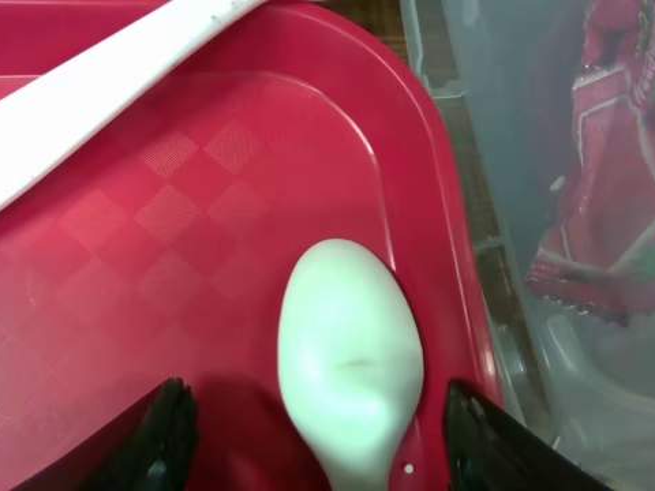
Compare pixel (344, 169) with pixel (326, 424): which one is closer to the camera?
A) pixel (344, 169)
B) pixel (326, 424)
B)
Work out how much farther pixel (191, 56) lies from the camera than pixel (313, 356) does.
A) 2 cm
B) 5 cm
A)
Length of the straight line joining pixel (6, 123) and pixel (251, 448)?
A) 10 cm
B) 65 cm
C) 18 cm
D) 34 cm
A)
